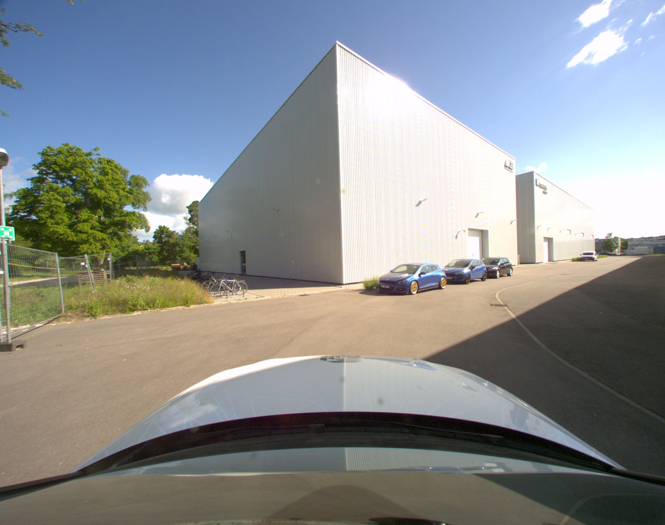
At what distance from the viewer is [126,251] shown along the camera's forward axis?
50451 mm

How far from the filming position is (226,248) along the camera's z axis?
117 ft

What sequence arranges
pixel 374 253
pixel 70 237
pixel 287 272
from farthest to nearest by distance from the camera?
pixel 70 237 → pixel 287 272 → pixel 374 253

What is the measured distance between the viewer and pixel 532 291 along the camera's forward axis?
35.3 feet

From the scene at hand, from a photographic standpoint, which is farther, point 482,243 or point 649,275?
point 482,243

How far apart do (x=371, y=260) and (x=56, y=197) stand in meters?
41.4

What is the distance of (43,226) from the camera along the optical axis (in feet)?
109

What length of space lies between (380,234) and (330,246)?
3.72 meters

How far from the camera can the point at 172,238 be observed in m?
78.6

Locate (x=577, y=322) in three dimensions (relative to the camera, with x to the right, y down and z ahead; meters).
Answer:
(5.61, 1.41, 5.81)

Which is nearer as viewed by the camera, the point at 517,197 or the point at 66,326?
the point at 66,326

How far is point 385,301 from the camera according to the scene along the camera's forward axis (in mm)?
9519

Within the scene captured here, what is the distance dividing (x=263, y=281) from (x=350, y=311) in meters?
15.4

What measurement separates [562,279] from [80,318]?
23.7 meters

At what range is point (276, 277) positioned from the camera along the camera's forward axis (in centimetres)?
2238

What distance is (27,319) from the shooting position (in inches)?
284

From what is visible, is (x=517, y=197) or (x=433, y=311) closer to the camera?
(x=433, y=311)

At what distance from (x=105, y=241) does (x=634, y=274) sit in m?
56.9

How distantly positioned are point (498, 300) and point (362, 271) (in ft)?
25.5

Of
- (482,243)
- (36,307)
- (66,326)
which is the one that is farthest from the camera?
(482,243)

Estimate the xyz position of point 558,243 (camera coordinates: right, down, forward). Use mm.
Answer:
(41793, -3309, 46951)

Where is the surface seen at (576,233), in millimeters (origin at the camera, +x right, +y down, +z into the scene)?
(55521, -6189, 57611)

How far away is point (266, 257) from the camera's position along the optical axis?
78.8 ft
